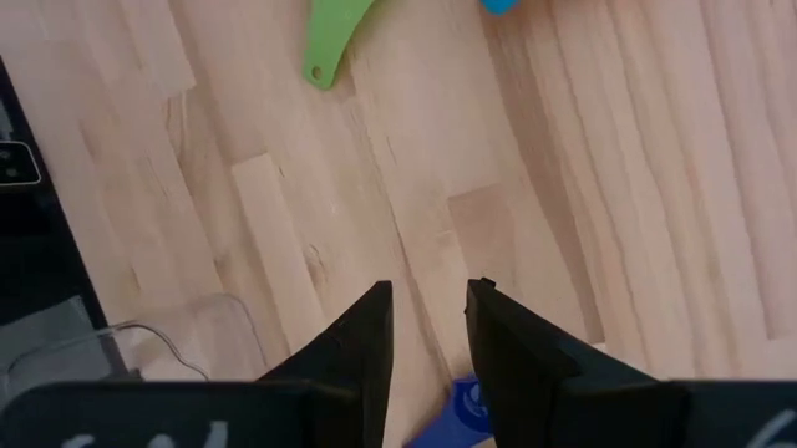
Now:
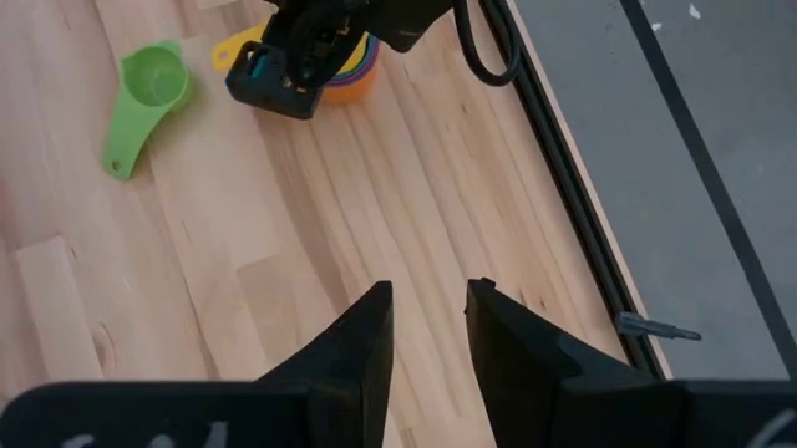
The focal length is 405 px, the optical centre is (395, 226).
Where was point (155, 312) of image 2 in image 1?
[361, 238]
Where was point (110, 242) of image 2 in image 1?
[314, 160]
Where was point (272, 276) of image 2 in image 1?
[487, 208]
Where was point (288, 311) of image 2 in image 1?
[504, 249]
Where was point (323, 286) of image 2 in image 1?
[548, 224]
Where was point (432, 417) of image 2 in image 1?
hidden
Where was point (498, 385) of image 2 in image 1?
on the gripper
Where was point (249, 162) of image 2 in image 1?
[464, 63]
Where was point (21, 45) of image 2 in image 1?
out of view
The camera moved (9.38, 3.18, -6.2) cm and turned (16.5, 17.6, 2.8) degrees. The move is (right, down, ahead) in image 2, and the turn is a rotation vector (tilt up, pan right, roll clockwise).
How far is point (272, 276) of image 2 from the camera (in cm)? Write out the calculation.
Match in image 1: (487, 208)
Lens distortion: small
With the camera's turn undone = (487, 208) rotated by (-16.5, -17.6, -2.8) degrees = (363, 325)
Shift in x = 363 - 272 = 91 px
Pixels from centre = 363 - 395 = -32 px
Depth = (focal length × move right - pixels from centre × move ahead) / shift = (405 × 9.38 - (-32) × (-6.2)) / 91 = (3798.9 - 198.4) / 91 = 3600.5 / 91 = 39.6 cm
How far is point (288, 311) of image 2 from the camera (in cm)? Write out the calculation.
Match in image 1: (504, 249)
Lens distortion: small
With the camera's turn undone = (504, 249) rotated by (-16.5, -17.6, -2.8) degrees = (383, 367)
Shift in x = 383 - 288 = 95 px
Pixels from centre = 383 - 395 = -12 px
Depth = (focal length × move right - pixels from centre × move ahead) / shift = (405 × 9.38 - (-12) × (-6.2)) / 95 = (3798.9 - 74.4) / 95 = 3724.5 / 95 = 39.2 cm
